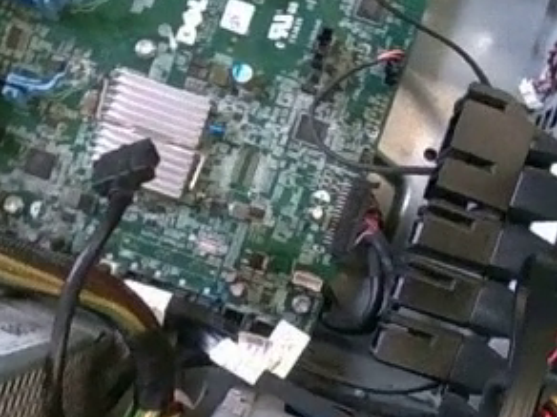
Quick one: depth of the spot at x=330, y=86? (in millimetres) Around 325 mm.
Work out how far the spot at x=174, y=138 is from the camera's viewpoint. (in millimetres) Around 327 mm.
Give the range difference of the spot at x=27, y=254 relative to the spot at x=535, y=301. (in millimetres) Around 79 mm.
I need to know: is the spot at x=132, y=318 nearer the camera than the spot at x=128, y=231 is? Write 1 for yes and 0 for no. 1
From this vantage point, how far off is the spot at x=0, y=398? (in millimetres) Around 214 mm.
